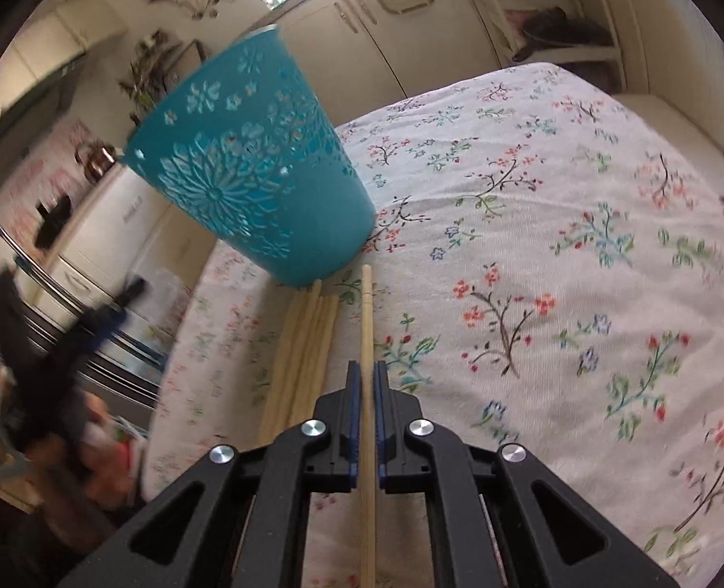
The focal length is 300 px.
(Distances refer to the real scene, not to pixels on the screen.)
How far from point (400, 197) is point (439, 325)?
0.12 metres

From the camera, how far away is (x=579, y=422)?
8.1cm

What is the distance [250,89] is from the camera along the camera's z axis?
111 millimetres

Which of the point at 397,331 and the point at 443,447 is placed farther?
the point at 397,331

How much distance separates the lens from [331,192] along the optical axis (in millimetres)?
173

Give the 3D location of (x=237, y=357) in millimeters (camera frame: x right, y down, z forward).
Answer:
(-97, 49, 212)

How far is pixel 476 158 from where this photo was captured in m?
0.20

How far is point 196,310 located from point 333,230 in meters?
0.21

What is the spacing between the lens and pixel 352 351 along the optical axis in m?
0.16

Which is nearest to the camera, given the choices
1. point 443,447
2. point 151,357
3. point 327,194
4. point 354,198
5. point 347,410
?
point 443,447

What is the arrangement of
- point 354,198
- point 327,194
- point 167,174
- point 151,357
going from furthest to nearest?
point 151,357, point 354,198, point 327,194, point 167,174

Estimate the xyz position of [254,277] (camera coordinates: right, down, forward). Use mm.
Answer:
(-102, -16, 265)

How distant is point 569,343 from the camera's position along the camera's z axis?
101mm

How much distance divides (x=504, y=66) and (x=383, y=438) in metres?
1.09

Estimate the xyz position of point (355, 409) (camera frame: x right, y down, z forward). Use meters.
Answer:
(-0.002, 0.038, 0.092)

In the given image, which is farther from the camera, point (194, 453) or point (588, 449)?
point (194, 453)

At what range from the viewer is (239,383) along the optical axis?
194 millimetres

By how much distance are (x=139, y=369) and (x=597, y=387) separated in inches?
41.15

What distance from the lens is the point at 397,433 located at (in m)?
0.08

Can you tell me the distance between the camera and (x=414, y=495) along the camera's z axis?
0.328ft

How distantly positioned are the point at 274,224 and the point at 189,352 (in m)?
0.18

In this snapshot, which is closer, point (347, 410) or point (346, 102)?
point (347, 410)

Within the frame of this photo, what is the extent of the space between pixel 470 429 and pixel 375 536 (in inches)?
2.39
